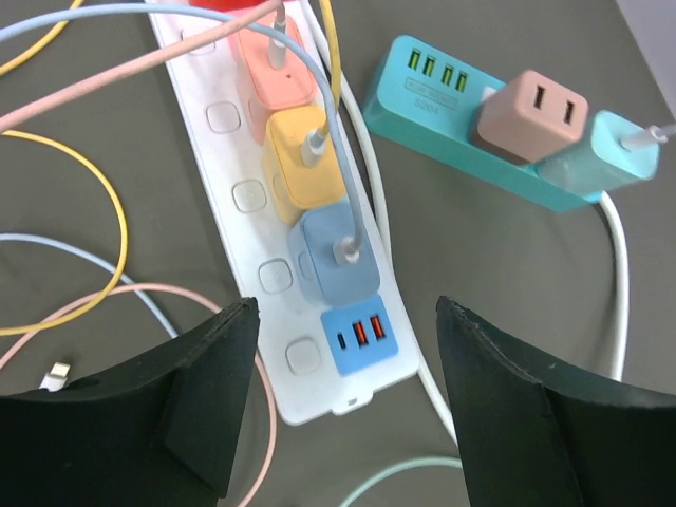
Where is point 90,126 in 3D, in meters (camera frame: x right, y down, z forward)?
(-0.134, -0.068, 0.216)

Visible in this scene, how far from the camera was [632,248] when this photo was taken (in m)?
0.299

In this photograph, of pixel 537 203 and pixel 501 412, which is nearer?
pixel 501 412

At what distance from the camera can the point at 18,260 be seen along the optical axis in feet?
0.663

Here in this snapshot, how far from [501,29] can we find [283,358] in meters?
0.268

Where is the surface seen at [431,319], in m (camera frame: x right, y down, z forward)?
(0.054, 0.040, 0.254)

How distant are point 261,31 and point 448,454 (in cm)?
24.4

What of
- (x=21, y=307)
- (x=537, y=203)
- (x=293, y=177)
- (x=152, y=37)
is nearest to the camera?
(x=293, y=177)

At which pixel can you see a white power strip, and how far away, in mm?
[238,200], 202 mm

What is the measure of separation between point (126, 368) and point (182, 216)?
15.2cm

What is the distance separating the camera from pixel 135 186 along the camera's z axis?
8.64 inches

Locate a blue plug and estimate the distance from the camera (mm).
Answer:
(336, 254), 164 mm

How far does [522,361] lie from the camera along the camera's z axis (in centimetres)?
8.7

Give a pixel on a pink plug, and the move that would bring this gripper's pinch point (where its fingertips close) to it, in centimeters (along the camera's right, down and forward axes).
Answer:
(273, 66), offset (-3.0, -9.7, 2.0)

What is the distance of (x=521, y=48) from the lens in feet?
0.958

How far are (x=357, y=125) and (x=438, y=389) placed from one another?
168 millimetres

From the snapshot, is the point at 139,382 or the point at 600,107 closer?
the point at 139,382

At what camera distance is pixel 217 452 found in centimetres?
10.4

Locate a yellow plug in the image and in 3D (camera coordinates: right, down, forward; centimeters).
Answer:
(304, 157), at (-1.5, -3.9, 16.5)

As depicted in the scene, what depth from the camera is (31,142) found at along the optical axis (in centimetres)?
20.9

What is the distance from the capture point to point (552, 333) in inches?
10.82
